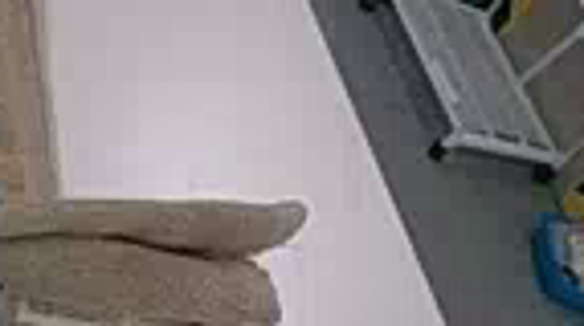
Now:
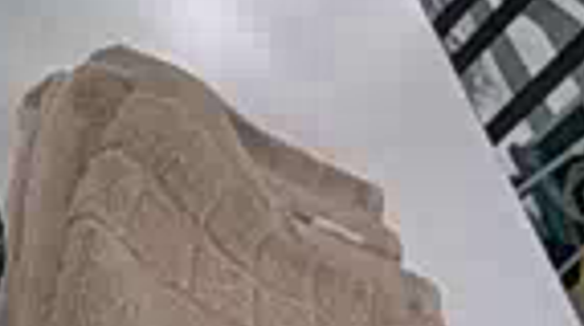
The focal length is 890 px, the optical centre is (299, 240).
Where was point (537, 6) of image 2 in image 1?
out of view
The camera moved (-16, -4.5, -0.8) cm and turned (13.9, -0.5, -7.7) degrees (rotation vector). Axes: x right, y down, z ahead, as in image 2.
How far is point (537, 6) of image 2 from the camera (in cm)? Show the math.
Match in image 1: out of view, so can't triangulate
Depth ≈ 563.5 cm
